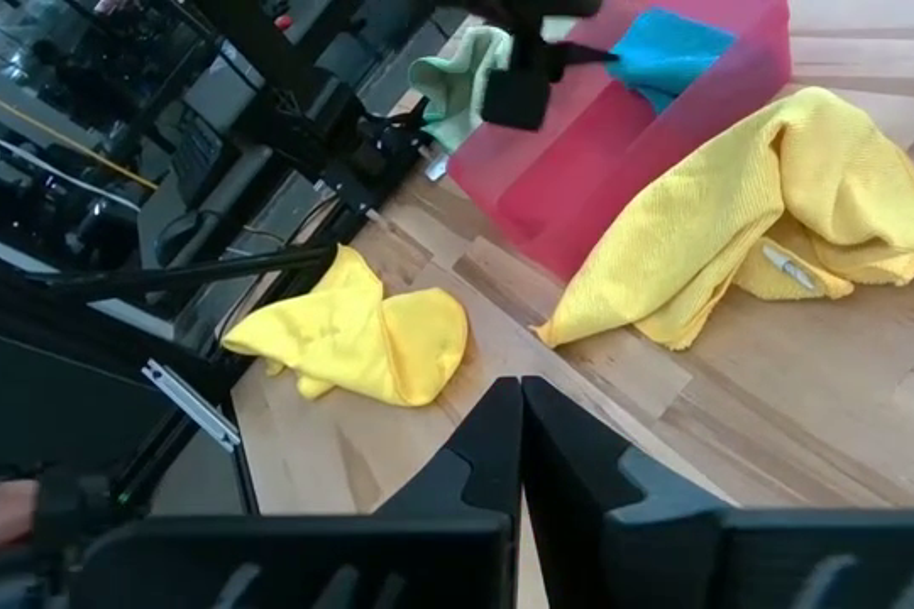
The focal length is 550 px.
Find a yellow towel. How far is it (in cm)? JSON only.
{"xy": [373, 345], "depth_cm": 54.9}
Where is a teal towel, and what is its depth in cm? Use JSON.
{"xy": [671, 48], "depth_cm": 45.5}
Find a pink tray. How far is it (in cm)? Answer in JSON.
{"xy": [554, 178], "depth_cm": 53.0}
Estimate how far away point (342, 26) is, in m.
1.01
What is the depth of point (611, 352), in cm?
38.8
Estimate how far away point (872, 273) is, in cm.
29.2
